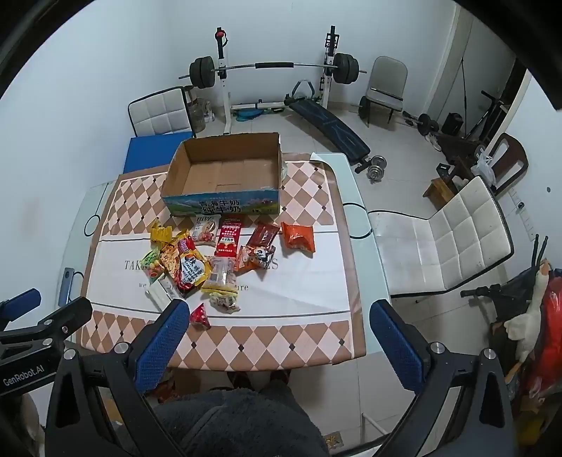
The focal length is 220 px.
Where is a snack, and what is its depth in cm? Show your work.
Pixel: (299, 237)
Edges: (283, 235), (313, 240)
Apparent size = sqrt((313 - 283)^2 + (240 - 235)^2) = 30 px
True size: about 8.1 cm
Distance from the camera = focal length * true size / apparent size = 220 * 8.1 / 30 = 59.4 cm
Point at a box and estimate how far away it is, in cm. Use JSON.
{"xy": [231, 173], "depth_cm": 68.6}
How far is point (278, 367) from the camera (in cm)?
42.8
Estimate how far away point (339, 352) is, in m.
0.44
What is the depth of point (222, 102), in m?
2.06
